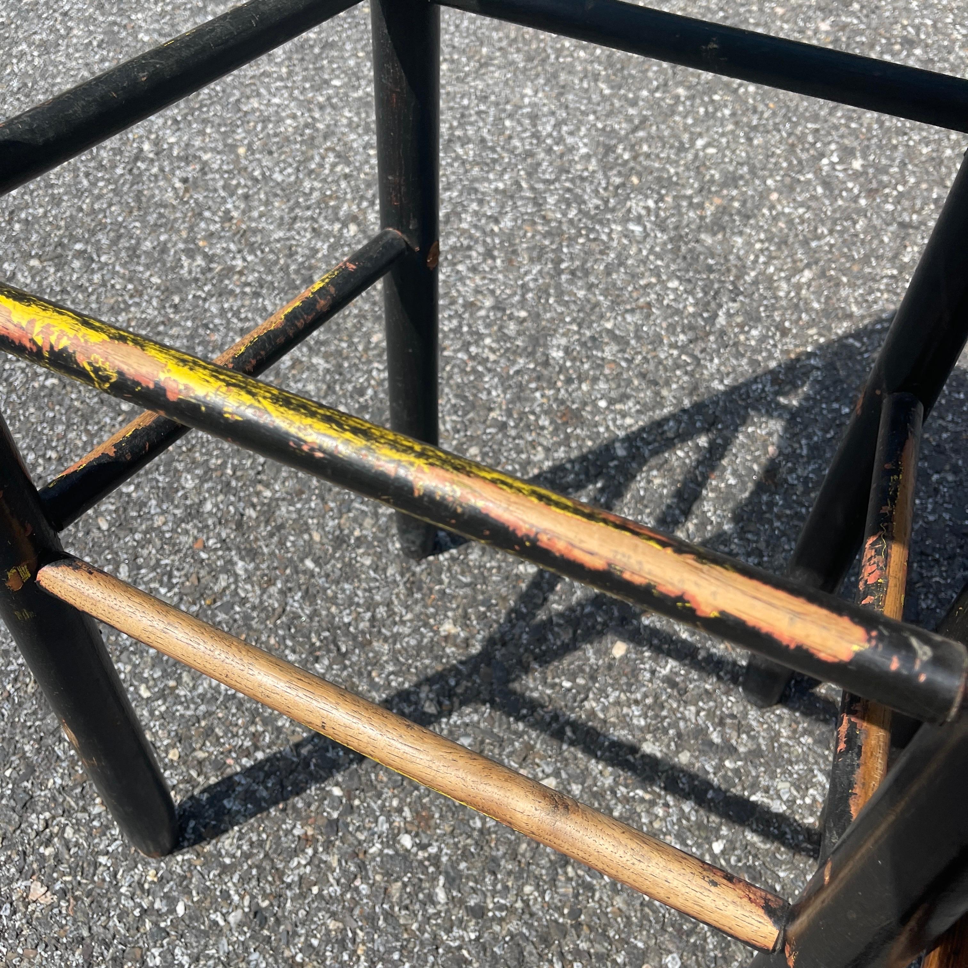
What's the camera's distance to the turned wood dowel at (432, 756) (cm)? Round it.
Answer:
59
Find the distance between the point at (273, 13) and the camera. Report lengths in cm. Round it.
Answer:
63
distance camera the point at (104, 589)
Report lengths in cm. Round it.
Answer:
62
